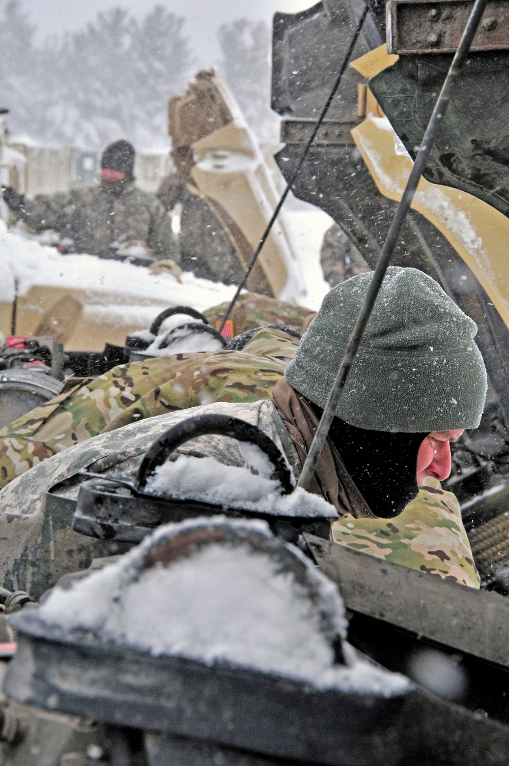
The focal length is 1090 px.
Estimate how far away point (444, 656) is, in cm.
94.6
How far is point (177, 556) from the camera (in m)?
0.825
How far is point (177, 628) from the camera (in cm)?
81.1
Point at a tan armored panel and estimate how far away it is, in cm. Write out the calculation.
Position in the image: (233, 180)
Endpoints: (189, 83), (288, 299)
Span in pixels = √((288 − 189)² + (299 − 83)²) = 238 px
Actual span ≈ 101.3 cm
Depth = focal length × actual span / span in pixels = 1090 × 101.3 / 238 = 463.9 cm
